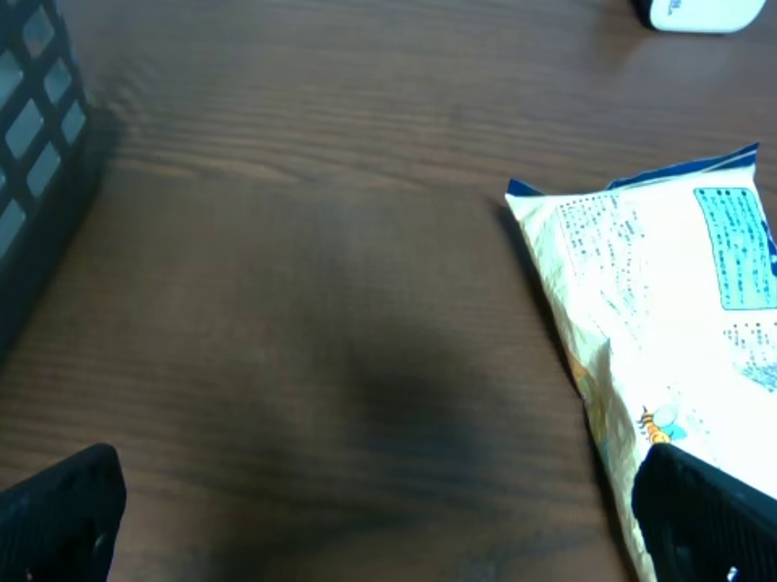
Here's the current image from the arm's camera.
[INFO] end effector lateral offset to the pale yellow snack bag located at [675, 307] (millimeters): right: 129
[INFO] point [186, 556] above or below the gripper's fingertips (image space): below
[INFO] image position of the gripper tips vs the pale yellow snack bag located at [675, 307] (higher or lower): lower
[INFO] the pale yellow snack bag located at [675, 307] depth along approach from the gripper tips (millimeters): 125
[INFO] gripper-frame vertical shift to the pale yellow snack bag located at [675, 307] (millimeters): down: 31
